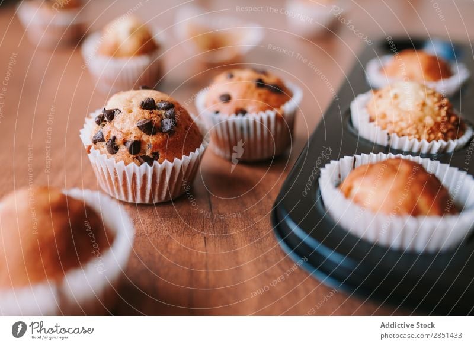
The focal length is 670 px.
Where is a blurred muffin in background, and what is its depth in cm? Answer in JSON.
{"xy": [123, 55], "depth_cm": 51.1}
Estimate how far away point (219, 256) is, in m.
0.368
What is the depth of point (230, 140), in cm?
44.3
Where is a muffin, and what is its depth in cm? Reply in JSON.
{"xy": [143, 146], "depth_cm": 37.6}
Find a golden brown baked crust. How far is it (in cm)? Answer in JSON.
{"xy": [397, 189], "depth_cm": 34.3}
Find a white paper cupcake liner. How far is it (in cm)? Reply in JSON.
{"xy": [143, 173], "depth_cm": 38.0}
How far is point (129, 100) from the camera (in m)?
0.388
